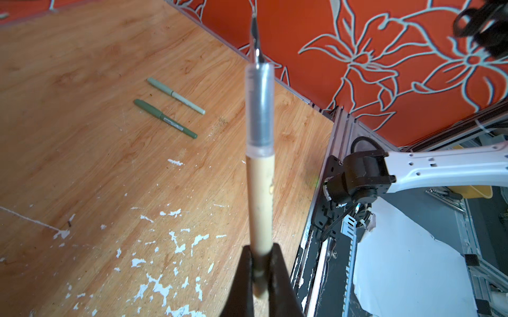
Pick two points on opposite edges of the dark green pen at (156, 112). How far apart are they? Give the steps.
Physical span ~ 14.4 cm
Endpoints: (135, 99), (196, 137)
Span in pixels = sqrt((196 - 135)**2 + (137 - 99)**2) = 72 px
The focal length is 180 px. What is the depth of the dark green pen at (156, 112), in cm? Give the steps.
Distance from the camera = focal length * physical span / span in pixels = 180 * 14.4 / 72 = 36.0 cm
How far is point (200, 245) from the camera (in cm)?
30.3
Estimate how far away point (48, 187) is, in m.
0.267
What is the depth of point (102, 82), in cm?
36.7
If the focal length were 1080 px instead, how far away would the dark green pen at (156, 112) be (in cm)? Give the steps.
Distance from the camera = focal length * physical span / span in pixels = 1080 * 14.4 / 72 = 216.0 cm
